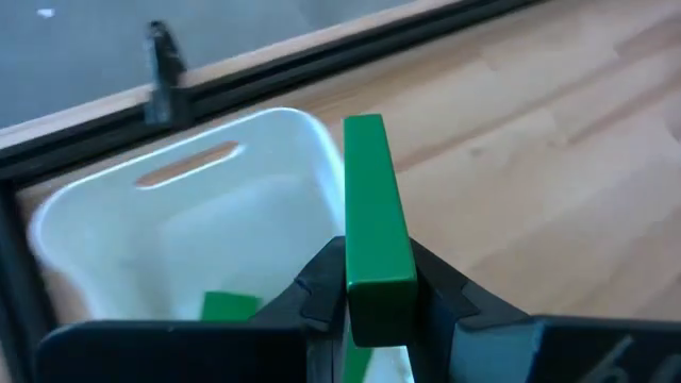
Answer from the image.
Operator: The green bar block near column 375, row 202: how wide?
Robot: The physical width of the green bar block near column 375, row 202 comes out to 1.5 cm.
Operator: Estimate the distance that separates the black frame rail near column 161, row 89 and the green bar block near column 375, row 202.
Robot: In the real scene, the black frame rail near column 161, row 89 and the green bar block near column 375, row 202 are separated by 19.6 cm, point to point.
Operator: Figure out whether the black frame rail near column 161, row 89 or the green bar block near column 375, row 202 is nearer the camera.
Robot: Of the green bar block near column 375, row 202 and the black frame rail near column 161, row 89, nearest the camera position is the green bar block.
